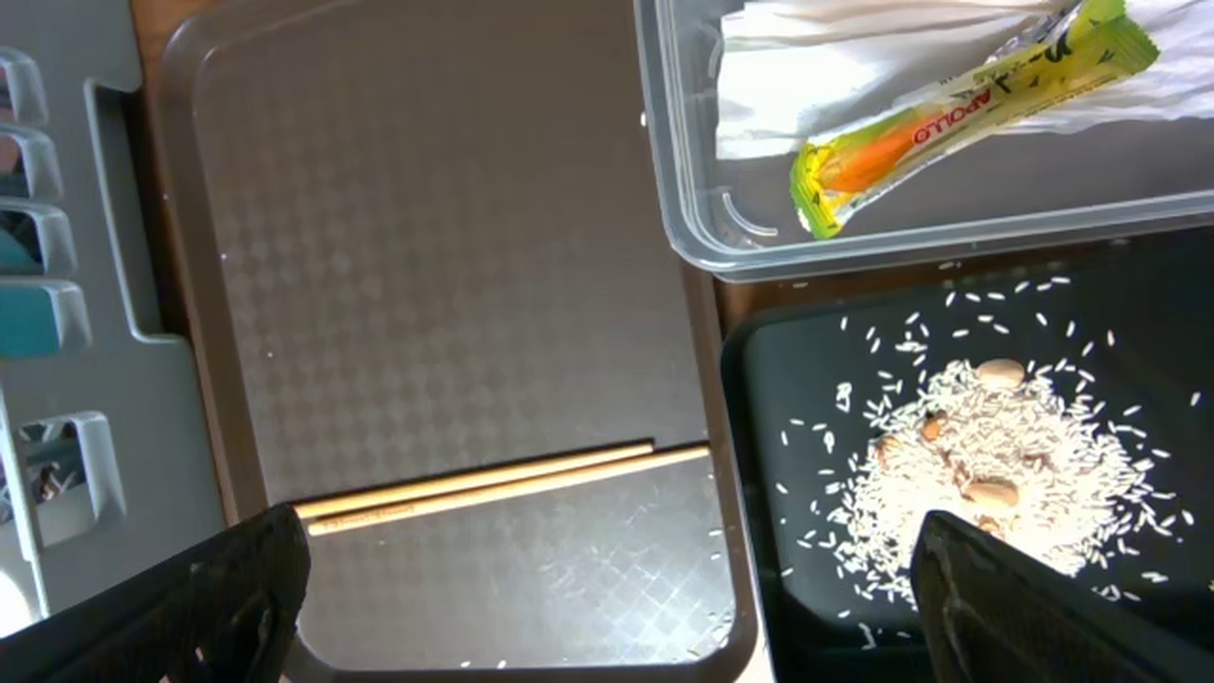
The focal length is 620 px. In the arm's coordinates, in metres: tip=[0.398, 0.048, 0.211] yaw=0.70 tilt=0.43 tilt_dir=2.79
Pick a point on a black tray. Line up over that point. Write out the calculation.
Black tray: pixel (1135, 293)
Where the gripper would land: (702, 387)
Gap right in the image ~ 0.179 m
Gap up in the image ~ 0.045 m
Image right, in the arm's axes = (cos(yaw), sin(yaw)) = (cos(0.70), sin(0.70)) = (0.765, 0.644)
Image up, in the arm's axes = (-sin(yaw), cos(yaw)) = (-0.644, 0.765)
Move = gap right * image right + gap up * image up = 0.179 * (0.765, 0.644) + 0.045 * (-0.644, 0.765) = (0.108, 0.150) m
Goal = tip + move = (0.398, 0.048) + (0.108, 0.150) = (0.506, 0.198) m
Distance to move = sqrt(0.108**2 + 0.150**2) = 0.185 m
Lined up to begin with (within 0.02 m)? 0.185 >= 0.02, so no
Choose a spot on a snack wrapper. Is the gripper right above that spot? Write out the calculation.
Snack wrapper: pixel (858, 160)
Where the gripper would land: (702, 387)
Gap right in the image ~ 0.065 m
Gap up in the image ~ 0.101 m
Image right, in the arm's axes = (cos(yaw), sin(yaw)) = (cos(0.70), sin(0.70)) = (0.765, 0.644)
Image up, in the arm's axes = (-sin(yaw), cos(yaw)) = (-0.644, 0.765)
Move = gap right * image right + gap up * image up = 0.065 * (0.765, 0.644) + 0.101 * (-0.644, 0.765) = (-0.015, 0.119) m
Goal = tip + move = (0.398, 0.048) + (-0.015, 0.119) = (0.383, 0.167) m
Distance to move = sqrt((-0.015)**2 + 0.119**2) = 0.120 m
Lined up (within 0.02 m)? 0.120 >= 0.02, so no
